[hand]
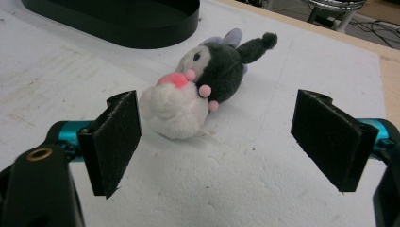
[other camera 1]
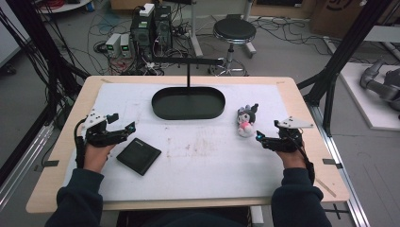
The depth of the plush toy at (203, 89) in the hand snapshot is 6.5 inches.
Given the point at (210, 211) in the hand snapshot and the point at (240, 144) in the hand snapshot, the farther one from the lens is the point at (240, 144) in the hand snapshot.
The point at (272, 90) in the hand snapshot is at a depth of 9.3 inches.
